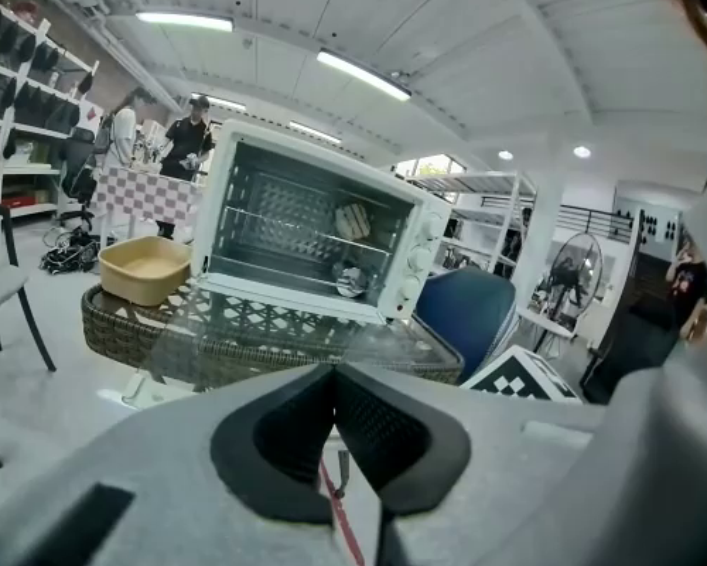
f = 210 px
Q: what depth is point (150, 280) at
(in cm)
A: That's 20.0 cm.
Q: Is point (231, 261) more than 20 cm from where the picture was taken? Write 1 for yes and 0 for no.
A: 1
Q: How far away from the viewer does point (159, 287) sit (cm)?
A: 21.7 cm, roughly.
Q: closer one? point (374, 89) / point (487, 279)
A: I'd say point (487, 279).
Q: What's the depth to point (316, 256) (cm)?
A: Estimated at 59.2 cm.
